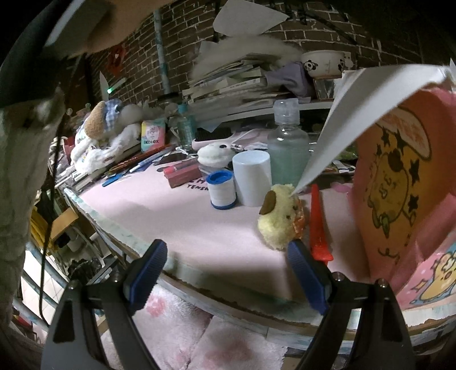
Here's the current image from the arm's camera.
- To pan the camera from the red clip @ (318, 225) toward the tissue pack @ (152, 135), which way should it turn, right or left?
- Left.
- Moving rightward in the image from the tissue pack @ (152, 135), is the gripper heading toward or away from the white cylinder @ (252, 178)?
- Toward.
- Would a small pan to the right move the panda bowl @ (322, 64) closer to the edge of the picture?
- No.
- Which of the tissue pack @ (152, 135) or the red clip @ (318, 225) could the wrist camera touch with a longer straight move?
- The tissue pack.
